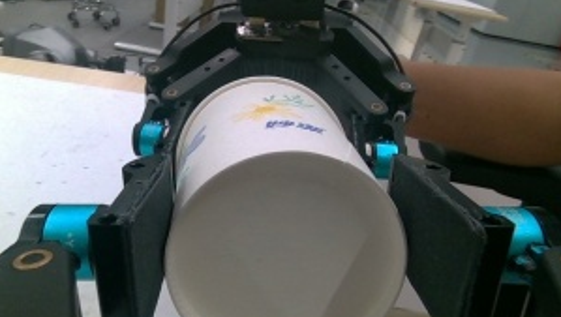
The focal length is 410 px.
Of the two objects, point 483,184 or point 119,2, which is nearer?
point 483,184

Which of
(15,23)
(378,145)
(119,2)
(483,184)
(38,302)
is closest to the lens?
(38,302)

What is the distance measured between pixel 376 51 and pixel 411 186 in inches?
4.77

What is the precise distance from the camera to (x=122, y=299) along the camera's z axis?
0.241 ft

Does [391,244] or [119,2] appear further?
[119,2]

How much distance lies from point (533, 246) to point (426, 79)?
272mm

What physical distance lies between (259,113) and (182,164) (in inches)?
1.01

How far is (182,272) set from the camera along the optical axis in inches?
3.38

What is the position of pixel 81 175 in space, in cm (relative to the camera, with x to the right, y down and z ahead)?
(-17.4, 1.5, 34.1)

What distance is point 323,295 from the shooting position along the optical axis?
0.090m

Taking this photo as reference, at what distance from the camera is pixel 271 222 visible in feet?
0.283

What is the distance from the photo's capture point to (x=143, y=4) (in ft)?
12.959

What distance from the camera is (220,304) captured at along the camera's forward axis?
8.8cm

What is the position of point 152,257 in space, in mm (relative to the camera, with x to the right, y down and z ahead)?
(-27, 21, 83)

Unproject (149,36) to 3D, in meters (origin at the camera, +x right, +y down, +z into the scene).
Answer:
(-0.972, -0.900, 2.976)

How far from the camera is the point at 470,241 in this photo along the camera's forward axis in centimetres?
7.6

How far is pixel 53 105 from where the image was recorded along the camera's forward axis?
0.441 metres

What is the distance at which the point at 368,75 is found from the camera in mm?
206

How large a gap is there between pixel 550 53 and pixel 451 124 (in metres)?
4.492

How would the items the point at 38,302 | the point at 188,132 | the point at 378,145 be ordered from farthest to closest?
1. the point at 378,145
2. the point at 188,132
3. the point at 38,302

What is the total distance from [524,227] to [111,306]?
0.266 feet

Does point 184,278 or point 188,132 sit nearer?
point 184,278

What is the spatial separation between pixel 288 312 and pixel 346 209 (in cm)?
2.7
